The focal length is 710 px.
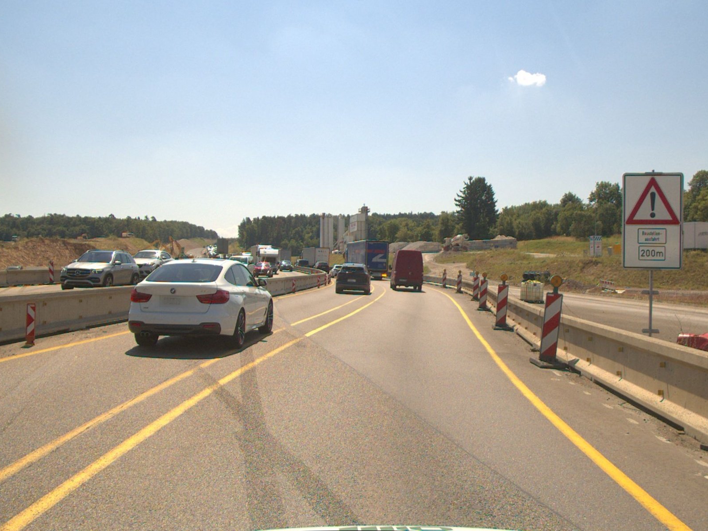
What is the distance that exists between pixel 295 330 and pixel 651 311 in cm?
2659

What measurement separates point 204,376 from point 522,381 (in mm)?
4386

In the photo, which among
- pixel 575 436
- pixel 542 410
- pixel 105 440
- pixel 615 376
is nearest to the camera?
pixel 105 440

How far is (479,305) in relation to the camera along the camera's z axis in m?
29.4

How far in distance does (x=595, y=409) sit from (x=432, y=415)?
2086 millimetres

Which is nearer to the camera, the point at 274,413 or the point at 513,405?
the point at 274,413

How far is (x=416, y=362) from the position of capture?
37.8 feet

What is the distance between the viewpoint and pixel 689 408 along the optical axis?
289 inches

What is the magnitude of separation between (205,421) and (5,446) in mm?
1687

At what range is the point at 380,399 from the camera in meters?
8.05

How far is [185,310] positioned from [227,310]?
0.82 metres

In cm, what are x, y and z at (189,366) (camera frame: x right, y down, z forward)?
(-236, 138, 1027)

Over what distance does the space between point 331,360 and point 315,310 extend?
11.8 meters

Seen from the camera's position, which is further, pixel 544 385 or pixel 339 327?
pixel 339 327

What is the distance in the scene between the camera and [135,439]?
19.7ft

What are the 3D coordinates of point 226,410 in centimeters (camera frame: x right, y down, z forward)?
(-130, 141, 727)

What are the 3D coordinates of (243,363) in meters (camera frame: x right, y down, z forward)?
(-1.66, 1.40, 10.75)

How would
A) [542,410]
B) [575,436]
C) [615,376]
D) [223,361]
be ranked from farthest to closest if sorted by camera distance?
1. [223,361]
2. [615,376]
3. [542,410]
4. [575,436]

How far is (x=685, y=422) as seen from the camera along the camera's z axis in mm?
7241

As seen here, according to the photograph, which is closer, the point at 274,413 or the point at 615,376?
the point at 274,413

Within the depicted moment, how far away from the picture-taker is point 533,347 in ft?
47.8

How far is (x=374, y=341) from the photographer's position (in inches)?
563

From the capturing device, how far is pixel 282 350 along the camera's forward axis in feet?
40.6
